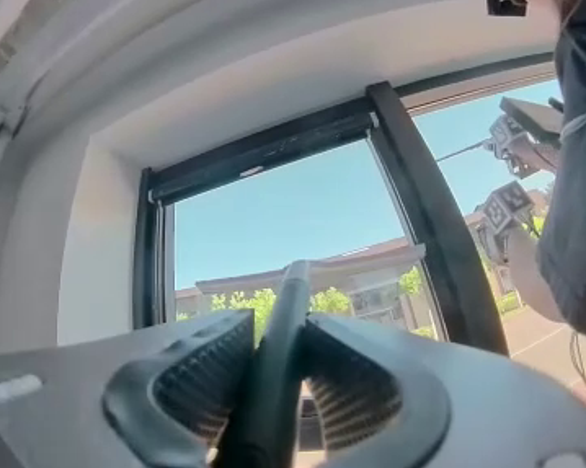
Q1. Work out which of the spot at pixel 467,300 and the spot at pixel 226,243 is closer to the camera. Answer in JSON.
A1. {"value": "spot at pixel 467,300"}

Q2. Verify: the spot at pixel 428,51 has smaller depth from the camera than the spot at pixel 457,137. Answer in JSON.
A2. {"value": true}

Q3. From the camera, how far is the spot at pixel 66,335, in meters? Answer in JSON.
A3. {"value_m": 0.454}

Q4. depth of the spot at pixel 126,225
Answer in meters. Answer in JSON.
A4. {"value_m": 0.738}

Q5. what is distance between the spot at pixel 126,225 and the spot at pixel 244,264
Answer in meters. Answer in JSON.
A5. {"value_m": 0.423}

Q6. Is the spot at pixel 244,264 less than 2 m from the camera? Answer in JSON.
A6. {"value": true}

